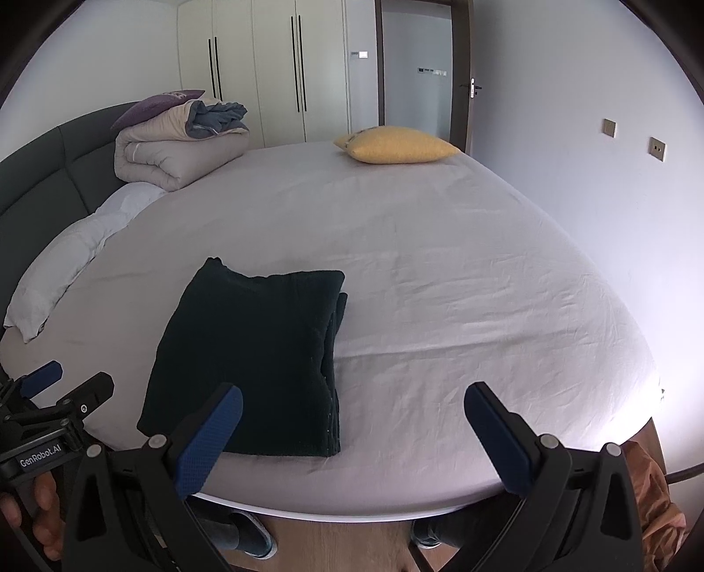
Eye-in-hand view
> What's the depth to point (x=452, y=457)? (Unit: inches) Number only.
8.7
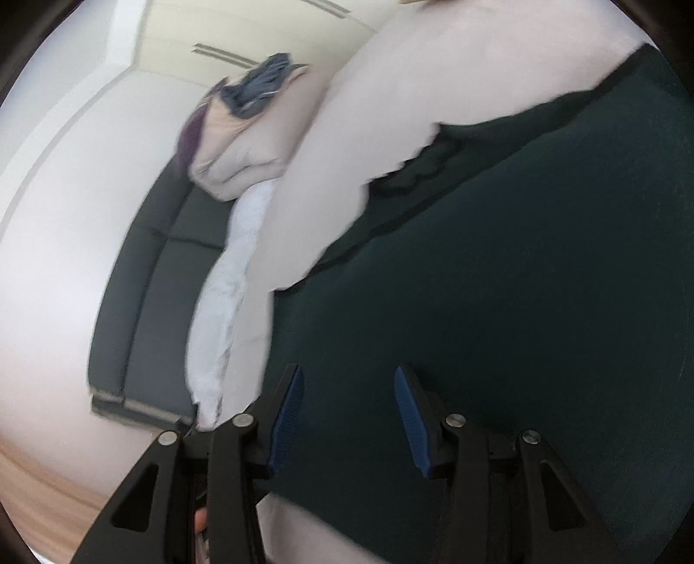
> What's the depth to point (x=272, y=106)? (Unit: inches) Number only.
34.8
